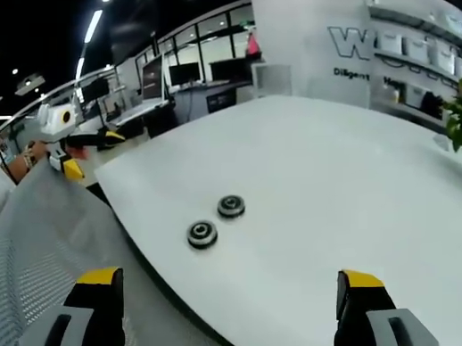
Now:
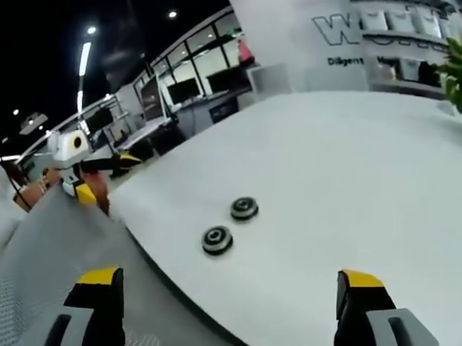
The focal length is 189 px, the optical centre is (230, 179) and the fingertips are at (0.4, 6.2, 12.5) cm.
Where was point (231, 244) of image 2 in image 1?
[216, 241]
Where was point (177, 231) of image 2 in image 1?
[163, 220]
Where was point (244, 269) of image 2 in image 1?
[226, 267]
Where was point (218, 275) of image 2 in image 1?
[202, 270]
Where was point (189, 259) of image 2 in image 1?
[173, 250]
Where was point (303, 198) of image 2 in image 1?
[289, 205]
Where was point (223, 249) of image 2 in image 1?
[207, 244]
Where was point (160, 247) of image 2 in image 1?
[145, 234]
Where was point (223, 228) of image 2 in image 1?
[209, 223]
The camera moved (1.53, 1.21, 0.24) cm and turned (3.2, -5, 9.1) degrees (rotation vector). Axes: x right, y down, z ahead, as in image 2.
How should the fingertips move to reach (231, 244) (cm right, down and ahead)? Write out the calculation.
Same point in image 1: (216, 241)
Lens distortion: small
With the camera's turn undone = (216, 241) rotated by (-3.2, 5, -9.1) degrees = (243, 253)
Disparity in x = 243 - 231 = 12 px
Pixels from centre = 243 - 230 = 13 px
Depth = (focal length * move right - pixels from centre * move ahead) / disparity = (189 * 1.53 - 13 * 0.24) / 12 = (289.17 - 3.12) / 12 = 286.05 / 12 = 23.8 cm
Right of the camera ~ 0.2 cm
Down from the camera ~ 8.6 cm
Offset = (right, down, depth) - fingertips = (0.2, 8.6, 23.8) - (0.4, 6.2, 12.5) = (-0.2, 2.4, 11.3) cm
Between the fingers? no
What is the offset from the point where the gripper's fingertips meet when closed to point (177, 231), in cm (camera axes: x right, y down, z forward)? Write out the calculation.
Same point in image 1: (163, 220)
Lens distortion: too large to triangulate
Depth by eye ~ 30.7 cm
Right of the camera ~ -9.0 cm
Down from the camera ~ 9.0 cm
Offset = (right, down, depth) - fingertips = (-9.0, 9.0, 30.7) - (0.4, 6.2, 12.5) = (-9.4, 2.8, 18.2) cm
Between the fingers? no
